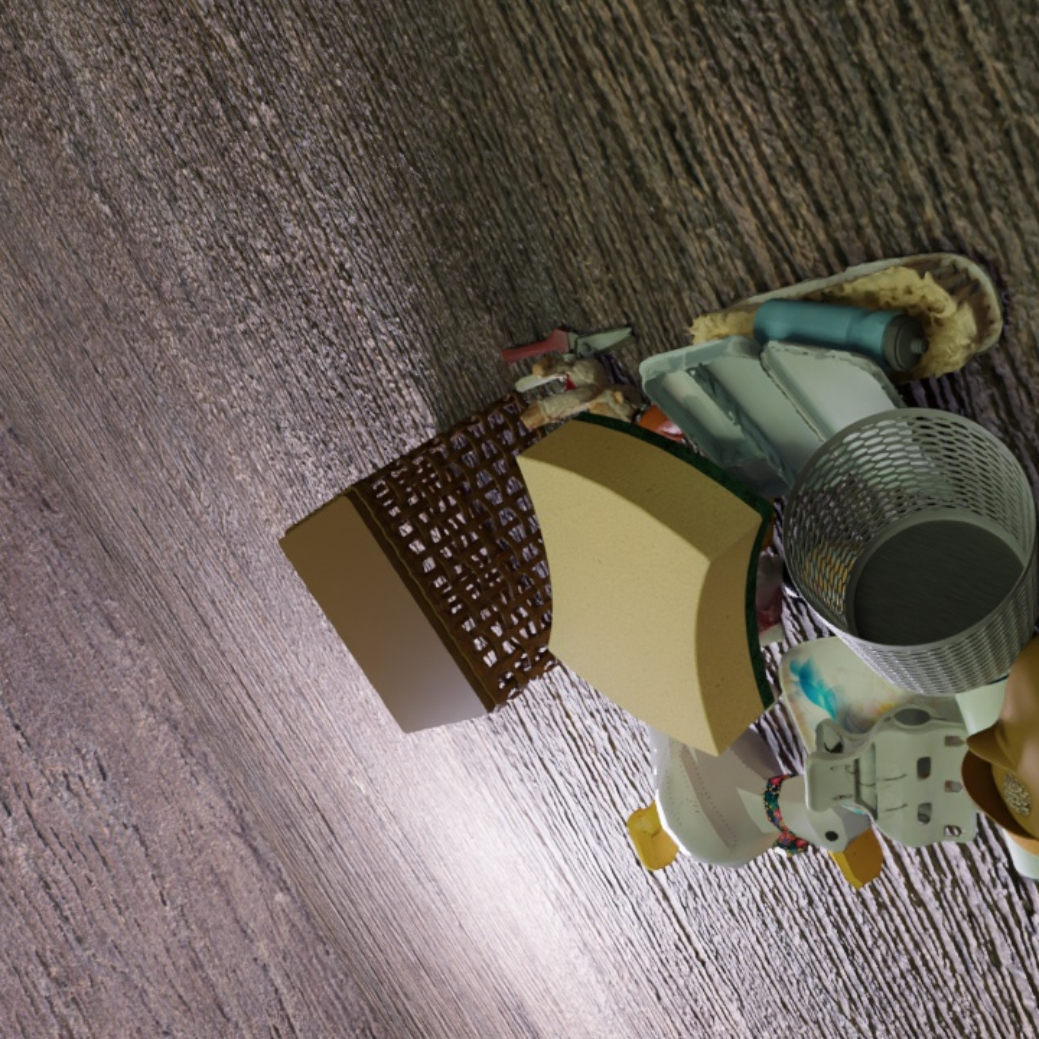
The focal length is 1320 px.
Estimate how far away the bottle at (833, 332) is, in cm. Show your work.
Endpoints: (756, 311), (924, 349)
Physical size ≈ 11.5 cm
Size in the image = sqrt((924 - 756)^2 + (349 - 311)^2) = 172 px
Depth = focal length * physical size / size in the image = 1320 * 11.5 / 172 = 88.3 cm
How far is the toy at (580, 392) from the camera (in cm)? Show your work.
Endpoints: (519, 416), (643, 405)
Physical size ≈ 11.2 cm
Size in the image = sqrt((643 - 519)^2 + (416 - 405)^2) = 124 px
Depth = focal length * physical size / size in the image = 1320 * 11.2 / 124 = 119.2 cm
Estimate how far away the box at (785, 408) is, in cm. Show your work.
Endpoints: (649, 398), (900, 398)
Physical size ≈ 18.1 cm
Size in the image = 900 - 649 = 251 px
Depth = focal length * physical size / size in the image = 1320 * 18.1 / 251 = 95.2 cm
